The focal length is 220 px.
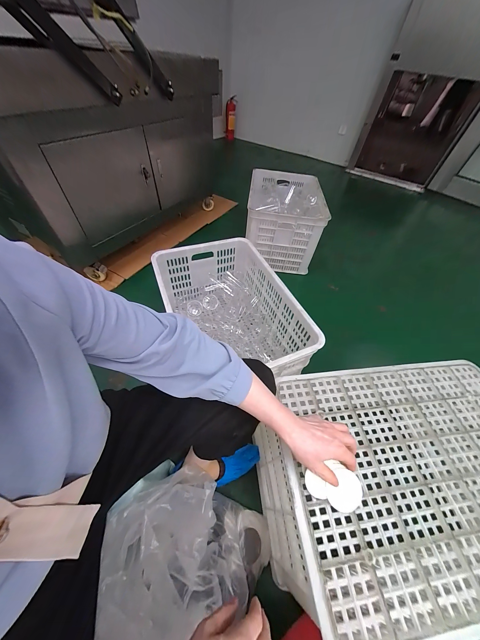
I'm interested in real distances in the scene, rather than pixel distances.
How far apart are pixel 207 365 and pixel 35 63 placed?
38.64 inches

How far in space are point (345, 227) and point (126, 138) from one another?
4.621ft

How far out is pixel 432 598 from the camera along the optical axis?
1.074 feet

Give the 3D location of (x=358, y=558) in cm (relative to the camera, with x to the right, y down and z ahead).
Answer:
(18.9, 38.0, 34.6)

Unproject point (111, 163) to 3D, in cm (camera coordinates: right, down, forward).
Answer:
(-60.2, -73.7, 101.6)

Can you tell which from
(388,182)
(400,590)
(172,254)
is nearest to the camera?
(400,590)

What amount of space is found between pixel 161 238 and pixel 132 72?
732 millimetres

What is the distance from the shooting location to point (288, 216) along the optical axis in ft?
3.381

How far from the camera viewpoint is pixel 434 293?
1738 millimetres

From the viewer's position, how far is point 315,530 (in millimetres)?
367

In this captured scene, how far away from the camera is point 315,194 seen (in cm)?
119.8

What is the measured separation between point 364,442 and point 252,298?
2.260 feet

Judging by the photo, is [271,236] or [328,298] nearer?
[271,236]

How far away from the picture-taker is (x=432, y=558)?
354mm

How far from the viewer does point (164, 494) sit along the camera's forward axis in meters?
0.470

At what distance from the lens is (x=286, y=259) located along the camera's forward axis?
1233 millimetres

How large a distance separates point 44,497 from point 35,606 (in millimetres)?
355

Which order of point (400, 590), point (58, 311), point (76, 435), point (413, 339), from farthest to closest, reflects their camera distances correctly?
point (413, 339)
point (400, 590)
point (76, 435)
point (58, 311)

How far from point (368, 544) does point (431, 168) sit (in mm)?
2780

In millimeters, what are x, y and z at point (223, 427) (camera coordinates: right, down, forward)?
(-33, 210, 422)

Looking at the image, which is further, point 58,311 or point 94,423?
point 94,423

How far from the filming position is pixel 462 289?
1635 mm

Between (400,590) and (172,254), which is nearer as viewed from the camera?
(400,590)
